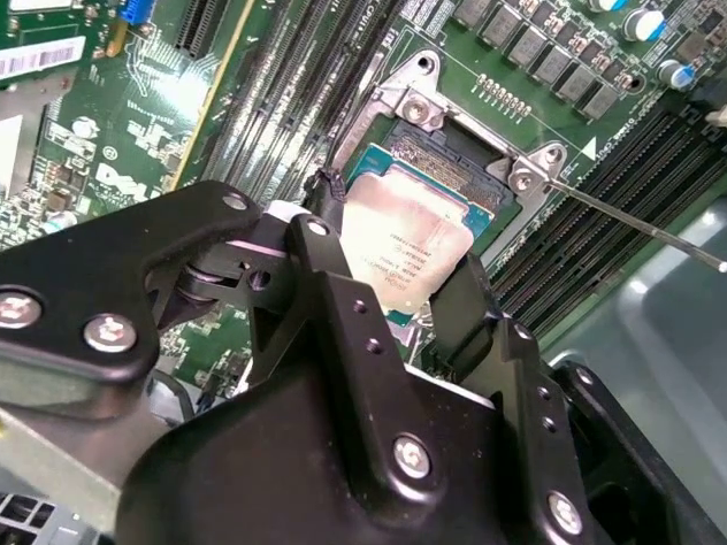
### How far away from the viewer does pixel (260,420) sit?
I'd say 6.3 centimeters.

### depth from camera for pixel (177,69)
Pixel (177,69) sits about 15.4 centimeters away.

### Pixel (702,432) — depth?
It's 13.9 centimeters away.

### depth of pixel (484,17)
It's roughly 14.0 centimeters from the lens.

### What distance is pixel (652,59) from the camera at?
Around 14.5 centimeters.

### What depth would a depth sensor at the camera report for pixel (327,182)?
13.4 centimeters, roughly.

### what depth is pixel (523,258) at
The depth is 18.5 centimeters.

